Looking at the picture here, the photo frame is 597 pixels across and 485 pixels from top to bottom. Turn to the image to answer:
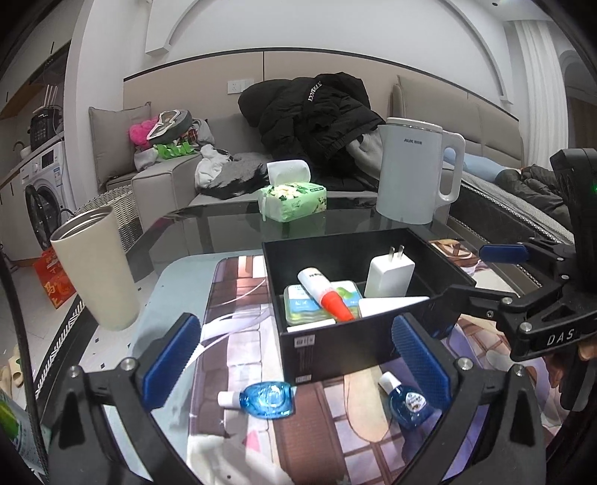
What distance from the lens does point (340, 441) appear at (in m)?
0.119

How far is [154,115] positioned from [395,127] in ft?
4.986

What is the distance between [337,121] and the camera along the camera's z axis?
851 mm

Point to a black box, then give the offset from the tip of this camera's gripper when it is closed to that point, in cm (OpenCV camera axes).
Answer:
(332, 343), offset (2.4, 2.8, 1.0)

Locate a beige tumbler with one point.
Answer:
[95, 269]

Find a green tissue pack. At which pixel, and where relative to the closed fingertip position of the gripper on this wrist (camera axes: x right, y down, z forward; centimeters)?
[293, 202], offset (-0.7, -12.2, 29.8)

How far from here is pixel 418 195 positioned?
0.433 metres

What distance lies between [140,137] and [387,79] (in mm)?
1617

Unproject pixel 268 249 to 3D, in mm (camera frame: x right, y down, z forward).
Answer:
(-29, 1, 228)

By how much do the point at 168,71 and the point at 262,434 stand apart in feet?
5.868

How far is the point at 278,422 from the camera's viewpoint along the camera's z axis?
135mm

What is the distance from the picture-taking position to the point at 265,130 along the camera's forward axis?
3.316ft

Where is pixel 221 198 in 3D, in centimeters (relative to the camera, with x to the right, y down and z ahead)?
(-30.7, -20.4, 88.5)

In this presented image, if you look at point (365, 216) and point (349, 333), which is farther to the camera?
point (365, 216)

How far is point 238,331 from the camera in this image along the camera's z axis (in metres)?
0.216

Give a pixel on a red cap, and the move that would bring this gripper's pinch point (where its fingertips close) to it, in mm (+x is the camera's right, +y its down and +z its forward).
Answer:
(337, 306), offset (35, 16, 63)

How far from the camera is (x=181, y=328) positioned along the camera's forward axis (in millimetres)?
89

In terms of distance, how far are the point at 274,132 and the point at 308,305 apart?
0.951 m

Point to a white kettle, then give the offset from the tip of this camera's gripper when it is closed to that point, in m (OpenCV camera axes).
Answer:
(414,172), offset (0.244, -0.193, 0.282)

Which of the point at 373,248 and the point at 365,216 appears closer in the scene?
the point at 373,248

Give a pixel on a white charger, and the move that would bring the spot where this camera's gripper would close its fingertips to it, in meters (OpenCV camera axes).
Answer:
(388, 274), offset (0.091, -0.008, 0.083)

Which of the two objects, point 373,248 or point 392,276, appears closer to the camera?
point 392,276

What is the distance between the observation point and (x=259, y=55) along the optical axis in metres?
1.059
